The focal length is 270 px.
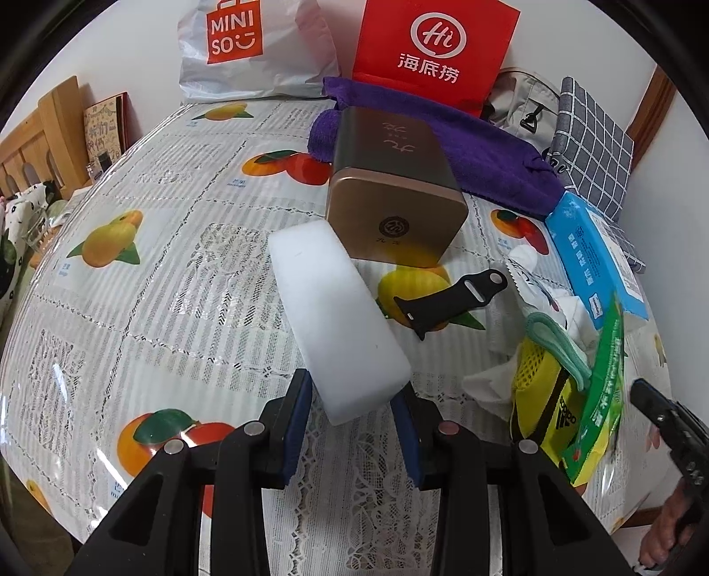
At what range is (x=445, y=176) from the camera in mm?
144

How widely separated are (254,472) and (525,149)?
532 mm

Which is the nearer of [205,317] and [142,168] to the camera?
[205,317]

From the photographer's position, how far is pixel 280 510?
0.328ft

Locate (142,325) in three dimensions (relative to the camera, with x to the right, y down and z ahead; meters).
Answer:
(-0.125, 0.010, 0.129)

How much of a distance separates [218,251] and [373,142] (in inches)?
4.86

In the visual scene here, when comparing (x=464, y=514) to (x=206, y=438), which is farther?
(x=206, y=438)

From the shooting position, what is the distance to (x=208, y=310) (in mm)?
143

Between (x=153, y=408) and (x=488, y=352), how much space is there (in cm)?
20.4

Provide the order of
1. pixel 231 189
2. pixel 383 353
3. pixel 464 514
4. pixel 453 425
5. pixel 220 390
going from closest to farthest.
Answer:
pixel 464 514, pixel 453 425, pixel 383 353, pixel 220 390, pixel 231 189

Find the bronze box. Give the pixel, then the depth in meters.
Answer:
[395,208], 0.143 meters

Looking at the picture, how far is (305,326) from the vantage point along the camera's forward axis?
100 mm

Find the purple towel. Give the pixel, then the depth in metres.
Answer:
(479, 151), 0.322 metres

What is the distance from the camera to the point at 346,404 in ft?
0.291

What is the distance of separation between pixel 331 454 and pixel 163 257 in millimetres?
165

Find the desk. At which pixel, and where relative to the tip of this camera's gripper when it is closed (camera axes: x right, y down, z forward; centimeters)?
(155, 288), offset (-12.5, -4.7, 1.2)

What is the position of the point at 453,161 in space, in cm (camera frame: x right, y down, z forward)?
(10.0, -14.3, 22.3)

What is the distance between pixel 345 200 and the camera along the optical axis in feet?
0.456

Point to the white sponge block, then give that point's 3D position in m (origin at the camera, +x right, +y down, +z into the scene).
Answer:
(333,310), at (-0.006, 0.001, 0.102)

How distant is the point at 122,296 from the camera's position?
0.134 meters

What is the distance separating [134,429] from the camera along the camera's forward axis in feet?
0.331
